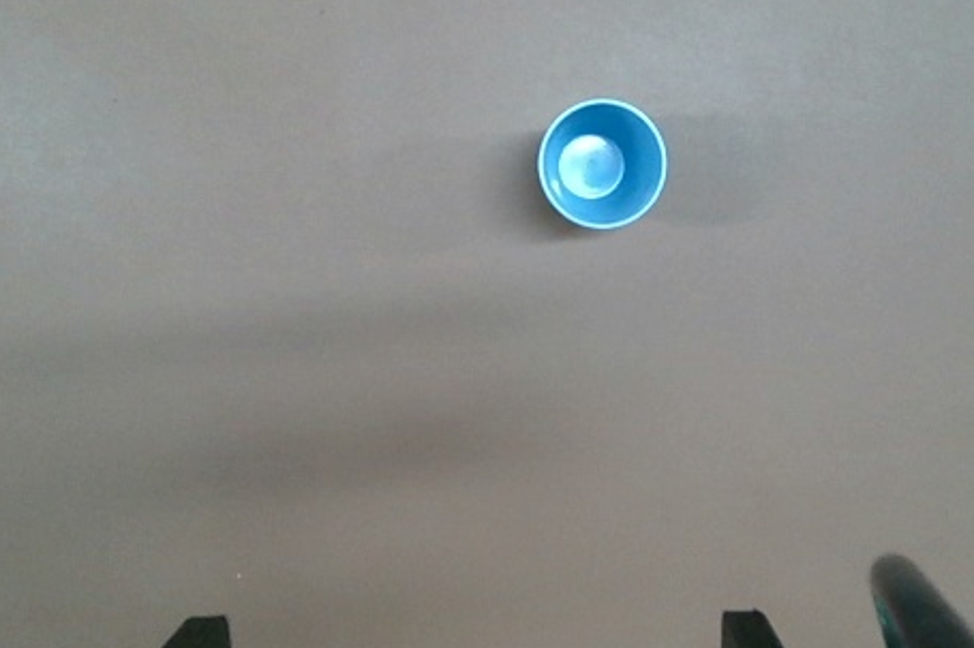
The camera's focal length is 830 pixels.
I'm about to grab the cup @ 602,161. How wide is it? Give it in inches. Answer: about 3.4 in
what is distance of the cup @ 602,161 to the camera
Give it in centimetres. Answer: about 59.9 cm
